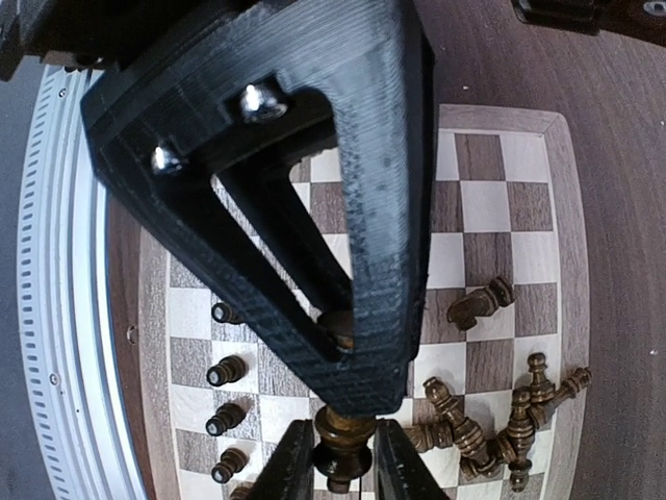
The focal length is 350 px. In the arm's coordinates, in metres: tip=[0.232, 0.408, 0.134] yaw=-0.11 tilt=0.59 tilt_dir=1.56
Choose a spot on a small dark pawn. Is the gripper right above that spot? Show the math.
Small dark pawn: pixel (230, 414)
Spot straight below the gripper: (344, 436)
Gap right in the picture: about -0.070 m
Gap up in the picture: about -0.023 m, after correcting for the viewing angle (in raw pixels, the point is above the landing spot)
Picture right, in the arm's axes = (cos(yaw), sin(yaw)) = (cos(-0.11), sin(-0.11)) = (0.994, -0.110)
Picture up, in the arm's axes = (-sin(yaw), cos(yaw)) = (0.110, 0.994)
Move = gap right * picture right + gap up * picture up = -0.070 * (0.994, -0.110) + (-0.023) * (0.110, 0.994) = (-0.072, -0.015) m
New position = tip + move = (0.232, 0.408) + (-0.072, -0.015) = (0.160, 0.393) m
Length of the move = sqrt((-0.072)^2 + (-0.015)^2) = 0.074 m
Lined up (within 0.02 m)? 0.074 >= 0.02, so no
